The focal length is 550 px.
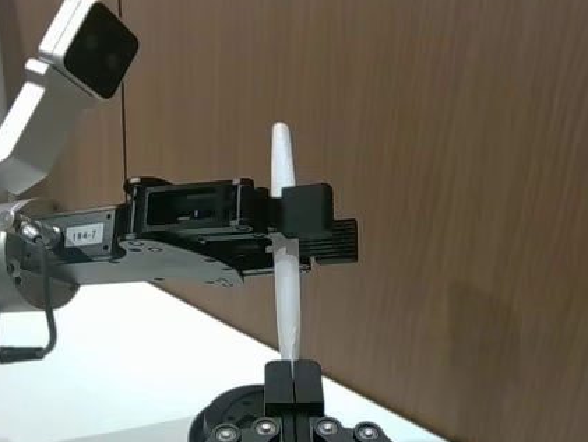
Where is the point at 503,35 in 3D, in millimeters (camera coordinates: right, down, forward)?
(140, -124, 386)

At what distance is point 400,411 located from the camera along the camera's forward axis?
1.668 ft

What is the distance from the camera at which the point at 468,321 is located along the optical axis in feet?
1.462

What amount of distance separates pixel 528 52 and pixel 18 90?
809 millimetres

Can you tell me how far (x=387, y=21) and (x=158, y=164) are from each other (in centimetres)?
34.7

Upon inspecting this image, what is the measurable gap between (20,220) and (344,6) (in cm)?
31.5

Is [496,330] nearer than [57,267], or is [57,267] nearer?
[57,267]

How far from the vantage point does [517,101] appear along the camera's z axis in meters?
0.389

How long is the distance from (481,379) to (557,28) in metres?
0.263

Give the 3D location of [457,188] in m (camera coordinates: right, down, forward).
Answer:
(0.123, -0.024, 0.430)

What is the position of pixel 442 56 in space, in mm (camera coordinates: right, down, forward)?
(107, -119, 416)

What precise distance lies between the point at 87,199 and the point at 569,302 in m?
0.665

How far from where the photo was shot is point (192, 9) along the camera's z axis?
1.897 feet

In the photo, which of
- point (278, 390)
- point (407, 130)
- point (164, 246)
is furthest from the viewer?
point (407, 130)

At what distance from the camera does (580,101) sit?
36.4 cm

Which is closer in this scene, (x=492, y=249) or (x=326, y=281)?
(x=492, y=249)

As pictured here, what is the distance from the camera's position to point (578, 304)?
388 millimetres

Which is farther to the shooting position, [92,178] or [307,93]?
[92,178]

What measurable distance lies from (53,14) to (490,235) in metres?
0.668

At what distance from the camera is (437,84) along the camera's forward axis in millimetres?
423

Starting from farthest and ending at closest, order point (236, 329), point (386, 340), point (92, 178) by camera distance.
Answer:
1. point (92, 178)
2. point (236, 329)
3. point (386, 340)

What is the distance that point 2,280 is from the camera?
0.260 m

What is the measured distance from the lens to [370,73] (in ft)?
1.499
